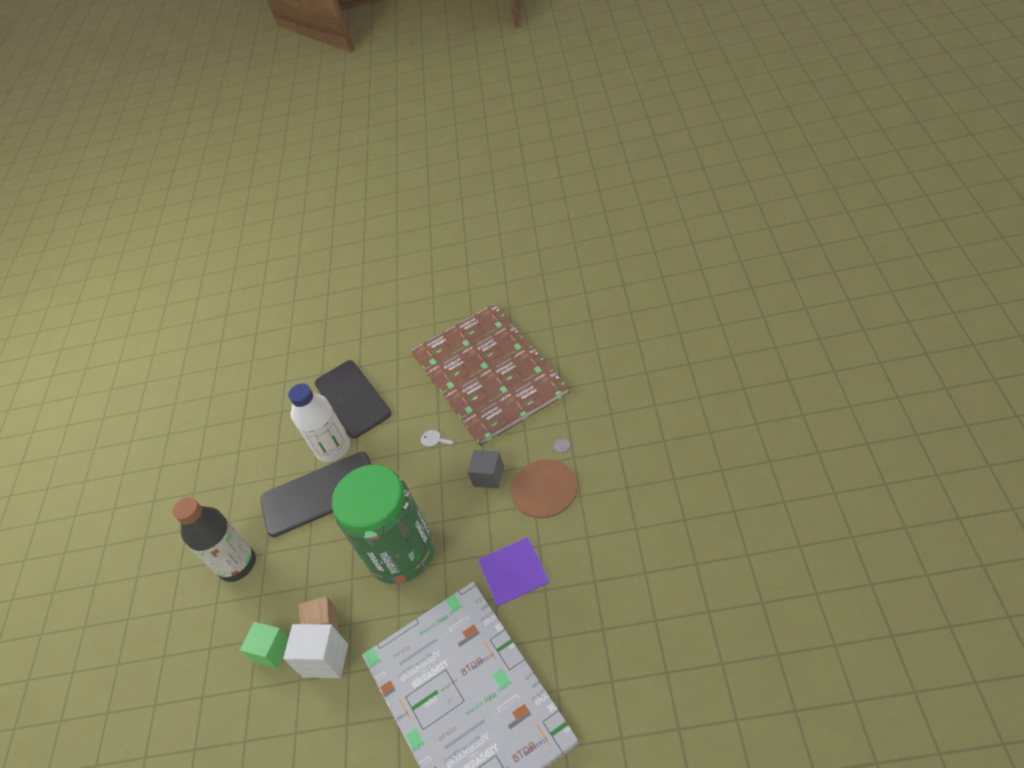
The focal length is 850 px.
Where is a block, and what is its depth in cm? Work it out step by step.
Pixel: (316, 651)
Edges: (286, 649), (345, 652)
Size in pixels = √((345 − 286)² + (652 − 649)²) = 59 px
Actual size ≈ 6.8 cm
Depth = focal length × actual size ÷ size in pixels = 850 × 6.8 ÷ 59 = 98.0 cm
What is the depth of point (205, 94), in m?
1.937
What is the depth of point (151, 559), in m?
1.137
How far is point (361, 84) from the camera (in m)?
1.831
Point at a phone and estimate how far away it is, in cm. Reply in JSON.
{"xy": [353, 399], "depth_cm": 123.9}
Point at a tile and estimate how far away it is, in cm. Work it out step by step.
Pixel: (513, 571)
Edges: (488, 582), (538, 559)
Size in pixels = √((538 − 488)² + (582 − 559)²) = 55 px
Actual size ≈ 6.6 cm
Depth = focal length × actual size ÷ size in pixels = 850 × 6.6 ÷ 55 = 102.0 cm
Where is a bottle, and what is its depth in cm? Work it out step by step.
Pixel: (214, 540)
Edges: (195, 553), (229, 523)
Size in pixels = √((229 − 195)² + (553 − 523)²) = 45 px
Actual size ≈ 5.3 cm
Depth = focal length × actual size ÷ size in pixels = 850 × 5.3 ÷ 45 = 100.1 cm
